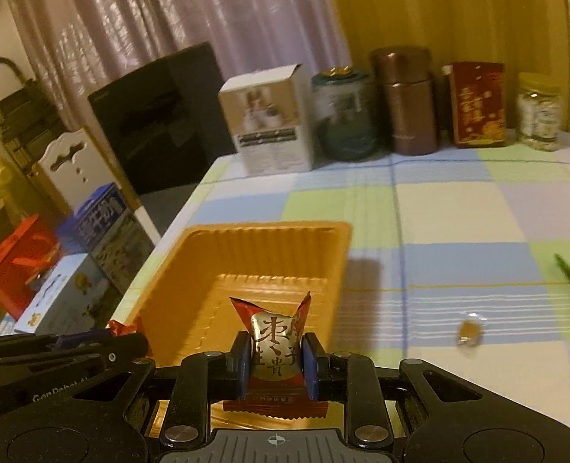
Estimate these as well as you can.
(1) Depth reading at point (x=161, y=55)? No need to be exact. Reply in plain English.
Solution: About 135 centimetres from the camera.
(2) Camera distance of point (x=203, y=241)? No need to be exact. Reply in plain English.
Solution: I'd estimate 41 centimetres.
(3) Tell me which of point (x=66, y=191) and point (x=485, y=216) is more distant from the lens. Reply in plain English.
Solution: Probably point (x=66, y=191).
